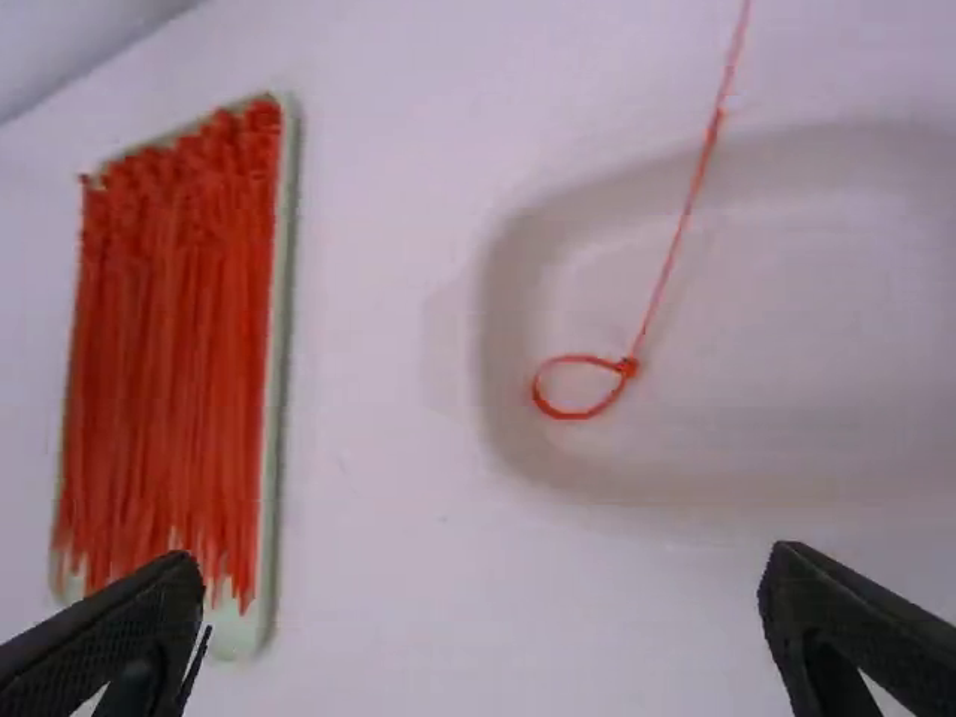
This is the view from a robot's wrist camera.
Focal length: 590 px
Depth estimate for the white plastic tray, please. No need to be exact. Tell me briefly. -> Roughly 36 cm.
